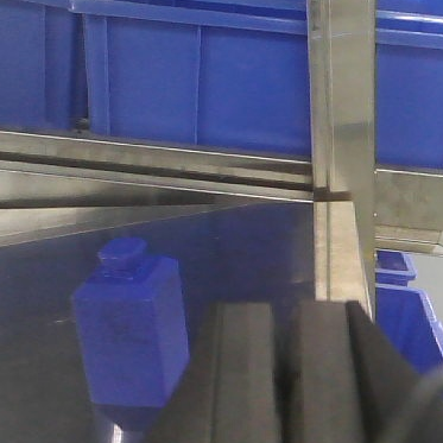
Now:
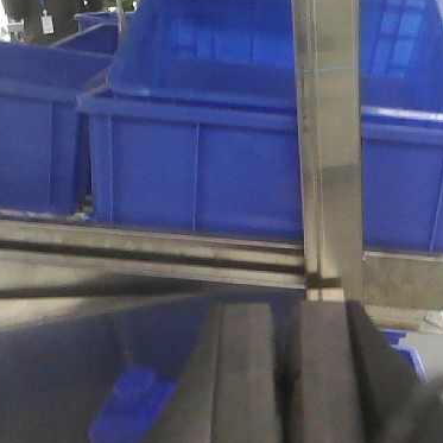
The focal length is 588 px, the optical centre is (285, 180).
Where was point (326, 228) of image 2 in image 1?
[335, 137]
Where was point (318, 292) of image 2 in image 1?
[327, 205]
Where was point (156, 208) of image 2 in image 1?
[156, 121]
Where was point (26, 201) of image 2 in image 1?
[20, 115]
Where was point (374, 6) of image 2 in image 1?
out of view
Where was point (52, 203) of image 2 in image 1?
[48, 118]
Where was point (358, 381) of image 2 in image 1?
on the gripper
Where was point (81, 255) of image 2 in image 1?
[77, 168]
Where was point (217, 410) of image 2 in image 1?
on the gripper
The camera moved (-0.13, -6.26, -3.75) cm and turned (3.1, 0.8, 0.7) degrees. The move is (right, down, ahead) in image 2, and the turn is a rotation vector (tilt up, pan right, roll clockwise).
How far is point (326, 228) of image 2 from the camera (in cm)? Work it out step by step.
Match in image 1: (335, 137)
Lens distortion: small
Without the rotation = (335, 137) rotated by (-3.1, -0.8, -0.7) degrees = (326, 168)
Shift in y = 168 - 228 = -60 px
Pixels from centre = 168 - 180 = -12 px
Depth = (focal length · move down - pixels from centre · move ahead) / shift = (588 · (-6.26) - (-12) · (-3.75)) / (-60) = (-3680.88 - 45) / (-60) = -3725.88 / (-60) = 62.1 cm
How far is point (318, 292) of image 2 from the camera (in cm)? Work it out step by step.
Match in image 1: (327, 205)
Lens distortion: small
Without the rotation = (327, 205) rotated by (-3.1, -0.8, -0.7) degrees = (319, 236)
Shift in y = 236 - 292 = -56 px
Pixels from centre = 236 - 180 = 56 px
Depth = (focal length · move down - pixels from centre · move ahead) / shift = (588 · (-6.26) - 56 · (-3.75)) / (-56) = (-3680.88 - (-210)) / (-56) = -3470.88 / (-56) = 62.0 cm
